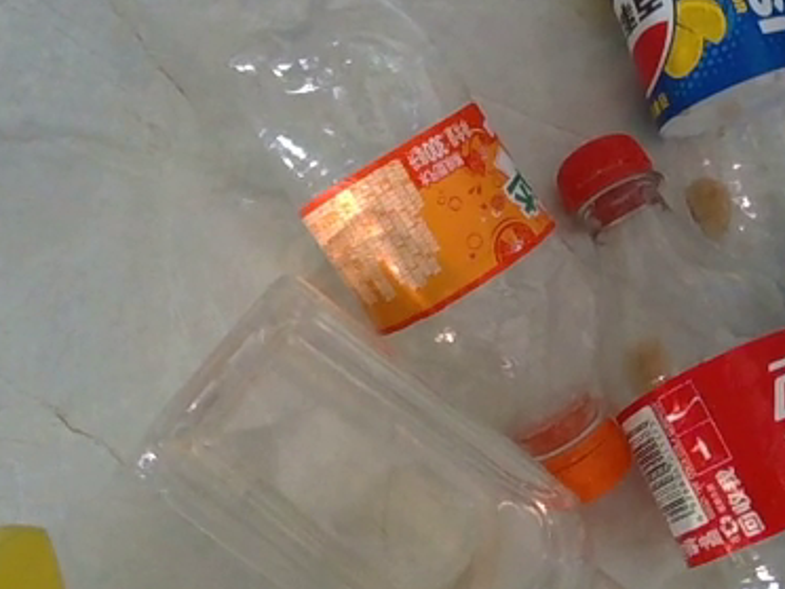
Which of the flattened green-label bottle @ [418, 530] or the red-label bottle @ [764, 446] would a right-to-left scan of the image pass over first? The red-label bottle.
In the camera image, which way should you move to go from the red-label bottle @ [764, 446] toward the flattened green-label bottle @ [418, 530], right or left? Left.
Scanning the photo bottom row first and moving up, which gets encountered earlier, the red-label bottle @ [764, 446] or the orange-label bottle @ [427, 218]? The red-label bottle.
